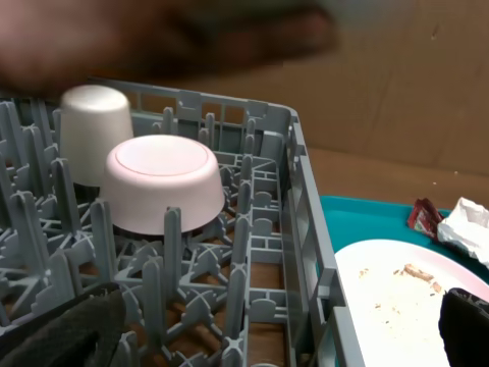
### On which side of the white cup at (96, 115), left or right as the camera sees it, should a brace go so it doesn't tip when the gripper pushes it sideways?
Left

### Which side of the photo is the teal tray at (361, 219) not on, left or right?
Left

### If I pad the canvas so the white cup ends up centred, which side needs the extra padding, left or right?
Left

